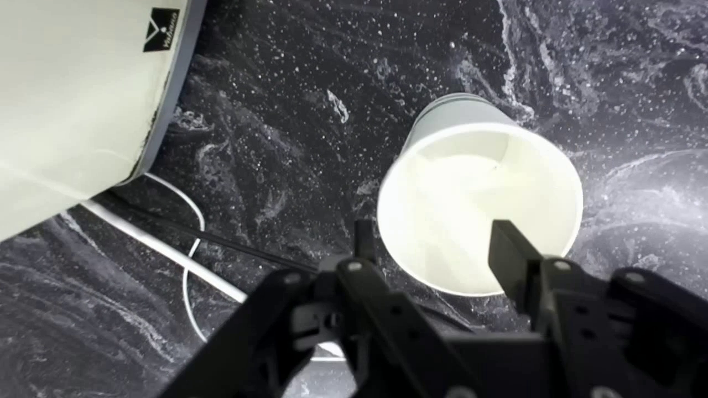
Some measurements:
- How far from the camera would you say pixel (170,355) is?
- 40.7 centimetres
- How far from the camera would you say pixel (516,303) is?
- 14.2 centimetres
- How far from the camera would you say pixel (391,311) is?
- 9.6 centimetres
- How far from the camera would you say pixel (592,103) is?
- 24.9 centimetres
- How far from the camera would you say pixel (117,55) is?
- 20.1 centimetres
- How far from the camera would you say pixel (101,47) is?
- 18.9 centimetres
